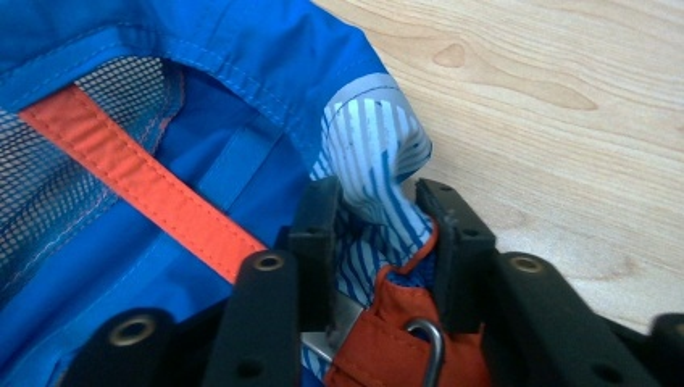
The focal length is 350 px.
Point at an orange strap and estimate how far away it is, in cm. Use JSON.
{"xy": [144, 176], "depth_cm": 9.1}
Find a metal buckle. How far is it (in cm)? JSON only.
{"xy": [428, 342], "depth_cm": 7.1}
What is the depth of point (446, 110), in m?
0.133
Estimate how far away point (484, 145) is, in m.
0.127
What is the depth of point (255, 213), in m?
0.099
